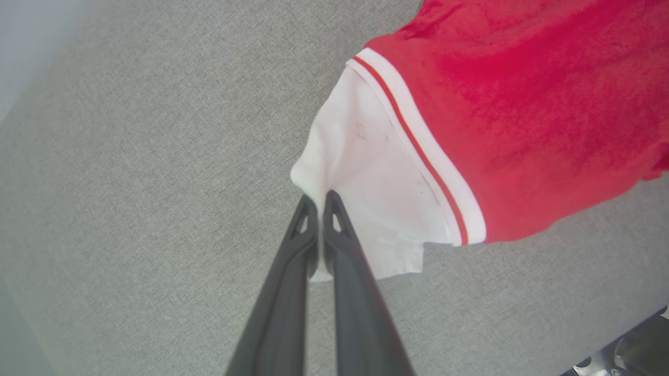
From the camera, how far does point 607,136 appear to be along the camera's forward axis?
0.16 metres

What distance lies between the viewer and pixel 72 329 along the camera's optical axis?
0.745 ft

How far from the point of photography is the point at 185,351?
0.679 ft

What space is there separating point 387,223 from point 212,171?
135mm

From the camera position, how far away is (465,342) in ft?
0.60

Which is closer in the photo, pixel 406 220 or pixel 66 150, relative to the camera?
pixel 406 220

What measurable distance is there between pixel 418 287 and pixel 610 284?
0.463 ft

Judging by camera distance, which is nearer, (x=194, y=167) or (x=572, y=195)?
(x=572, y=195)

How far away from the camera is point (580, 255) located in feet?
0.56

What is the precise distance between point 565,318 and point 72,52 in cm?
47.5

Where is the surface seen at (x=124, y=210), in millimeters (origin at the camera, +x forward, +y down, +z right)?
(211, 25, -174)

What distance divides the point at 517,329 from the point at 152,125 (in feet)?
1.06

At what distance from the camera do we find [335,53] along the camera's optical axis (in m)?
0.18

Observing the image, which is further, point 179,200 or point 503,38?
point 179,200

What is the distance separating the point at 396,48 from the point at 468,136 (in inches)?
2.89

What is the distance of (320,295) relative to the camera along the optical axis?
184 millimetres

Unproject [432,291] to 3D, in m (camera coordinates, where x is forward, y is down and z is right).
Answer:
(0.180, 0.079, 0.071)

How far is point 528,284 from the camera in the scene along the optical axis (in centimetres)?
17.6

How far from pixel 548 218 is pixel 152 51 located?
0.33 m

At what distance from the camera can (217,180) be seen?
196 millimetres

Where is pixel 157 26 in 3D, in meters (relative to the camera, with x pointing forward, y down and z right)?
(0.208, -0.129, -0.147)
